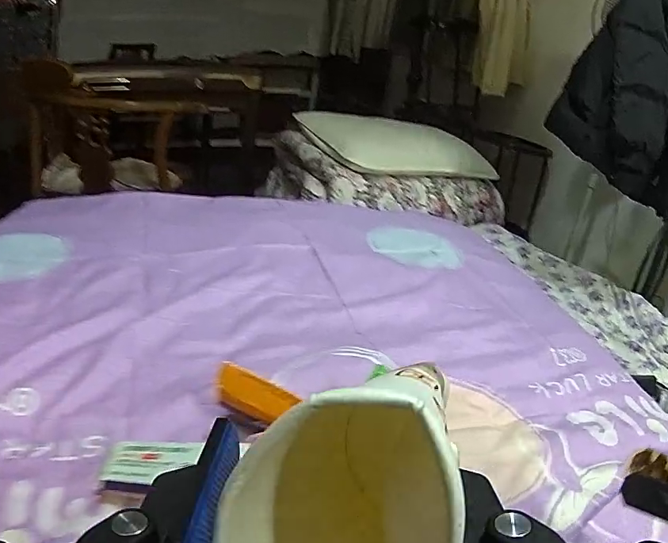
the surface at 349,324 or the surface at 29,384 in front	The surface at 29,384
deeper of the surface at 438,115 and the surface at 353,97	The surface at 353,97
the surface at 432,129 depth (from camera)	1.79 m
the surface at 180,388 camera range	0.40 m
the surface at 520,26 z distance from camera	1.70 m
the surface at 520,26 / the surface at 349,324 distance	1.73 m
